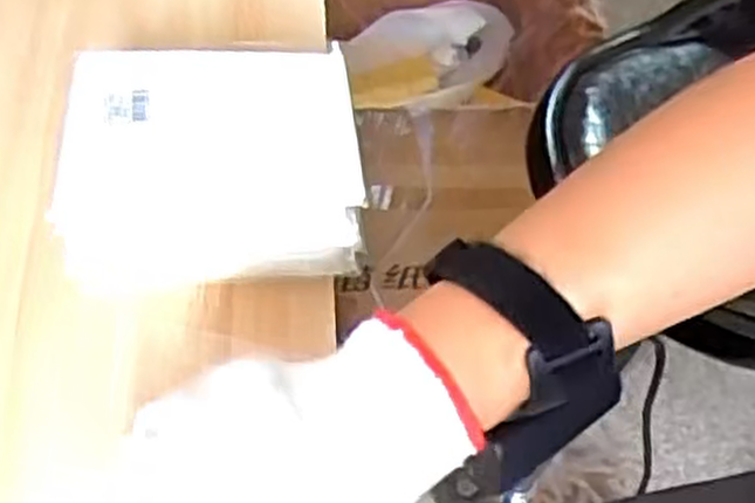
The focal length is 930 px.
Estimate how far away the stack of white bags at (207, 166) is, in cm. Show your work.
Edge pixels: (52, 188), (365, 188)
Real span ≈ 16.0 cm
Span in pixels = 365 − 52 = 313 px
Depth = focal length × real span / span in pixels = 930 × 16.0 / 313 = 47.5 cm
